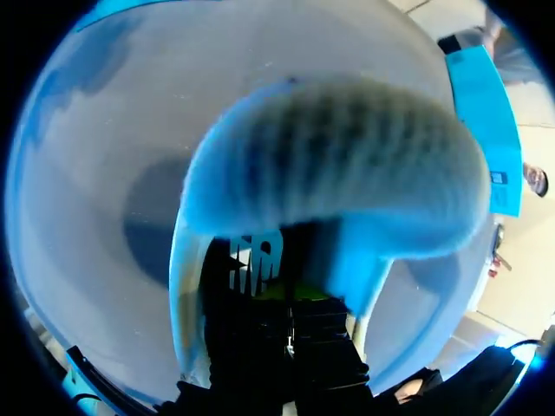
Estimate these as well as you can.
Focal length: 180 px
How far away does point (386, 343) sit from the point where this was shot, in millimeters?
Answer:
212 mm
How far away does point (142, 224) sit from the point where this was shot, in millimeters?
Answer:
102 mm
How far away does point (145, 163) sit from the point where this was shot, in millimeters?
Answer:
97 mm
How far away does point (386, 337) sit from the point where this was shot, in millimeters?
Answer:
207 mm
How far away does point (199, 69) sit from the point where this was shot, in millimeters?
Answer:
95 mm
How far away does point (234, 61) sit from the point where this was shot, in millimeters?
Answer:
101 mm
